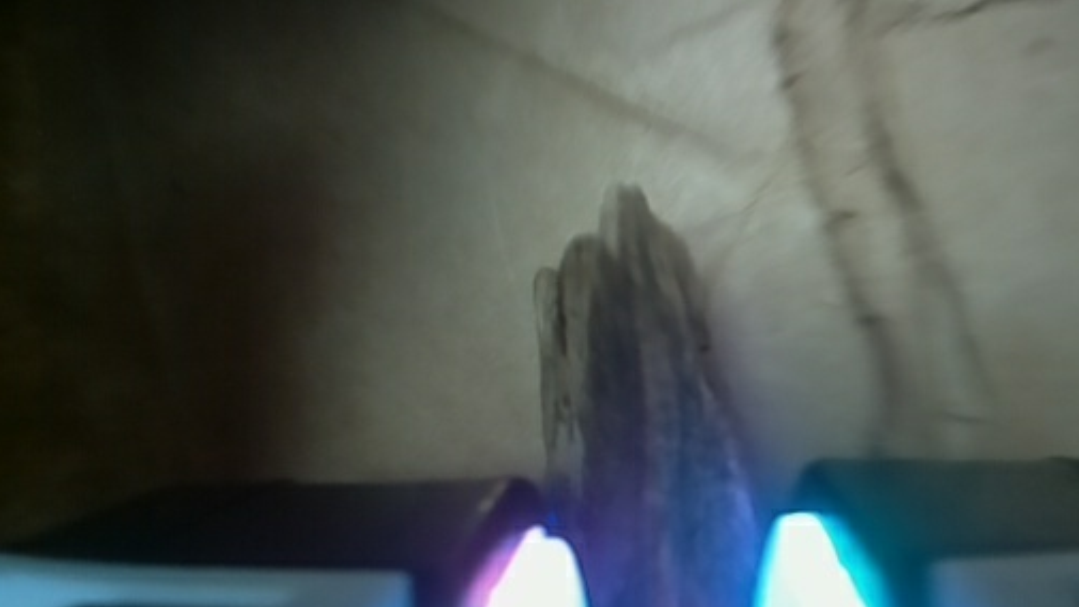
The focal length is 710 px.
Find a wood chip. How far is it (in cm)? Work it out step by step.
Position in the image: (637, 396)
Endpoints: (549, 508), (747, 473)
Apparent size = sqrt((747 - 549)^2 + (508 - 473)^2) = 201 px
Actual size: about 2.2 cm
Depth = focal length * actual size / apparent size = 710 * 2.2 / 201 = 7.8 cm
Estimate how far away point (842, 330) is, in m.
0.074
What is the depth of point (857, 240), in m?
0.074
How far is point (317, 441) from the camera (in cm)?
8.4
